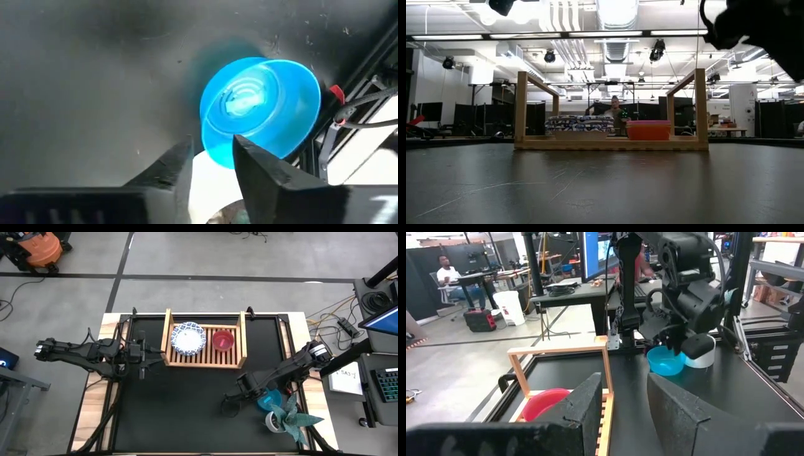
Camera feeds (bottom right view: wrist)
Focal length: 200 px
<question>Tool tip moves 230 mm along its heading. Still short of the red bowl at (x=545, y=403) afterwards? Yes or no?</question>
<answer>Yes</answer>
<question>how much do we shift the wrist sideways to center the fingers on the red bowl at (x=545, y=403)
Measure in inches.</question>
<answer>6.3 to the left</answer>
